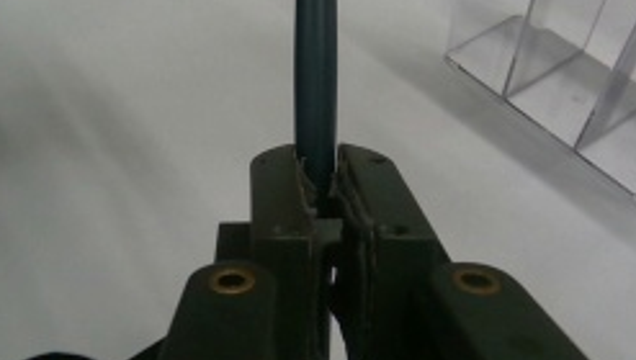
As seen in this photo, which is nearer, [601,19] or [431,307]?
[431,307]

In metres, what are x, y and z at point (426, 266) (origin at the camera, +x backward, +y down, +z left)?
(-0.077, 0.011, -0.014)

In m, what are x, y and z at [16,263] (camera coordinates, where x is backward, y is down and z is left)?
(-0.235, 0.037, 0.133)

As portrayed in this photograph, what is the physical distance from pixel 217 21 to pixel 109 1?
3.09 inches

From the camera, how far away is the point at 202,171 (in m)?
0.262

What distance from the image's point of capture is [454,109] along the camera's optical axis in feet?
0.922

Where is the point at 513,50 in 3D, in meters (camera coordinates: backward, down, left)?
(-0.257, -0.058, -0.086)

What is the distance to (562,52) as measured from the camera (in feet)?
0.771

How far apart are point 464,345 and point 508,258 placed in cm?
17.9

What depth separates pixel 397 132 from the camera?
0.273 meters

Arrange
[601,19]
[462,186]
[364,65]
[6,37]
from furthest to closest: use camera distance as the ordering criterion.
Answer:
[6,37] → [364,65] → [462,186] → [601,19]

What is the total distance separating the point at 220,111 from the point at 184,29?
0.245ft

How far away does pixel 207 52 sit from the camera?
314 mm

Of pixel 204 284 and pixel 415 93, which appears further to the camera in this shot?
pixel 415 93

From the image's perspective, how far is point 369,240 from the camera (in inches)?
3.05

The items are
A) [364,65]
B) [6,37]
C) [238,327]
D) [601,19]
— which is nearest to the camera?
[238,327]

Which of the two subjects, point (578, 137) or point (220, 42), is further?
point (220, 42)

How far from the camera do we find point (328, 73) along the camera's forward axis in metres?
0.087

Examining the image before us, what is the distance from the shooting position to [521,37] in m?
0.249

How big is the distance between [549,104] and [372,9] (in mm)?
122

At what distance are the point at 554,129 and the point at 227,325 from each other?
0.236 m

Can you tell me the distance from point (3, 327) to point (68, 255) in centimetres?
3.8

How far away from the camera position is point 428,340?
0.073 meters
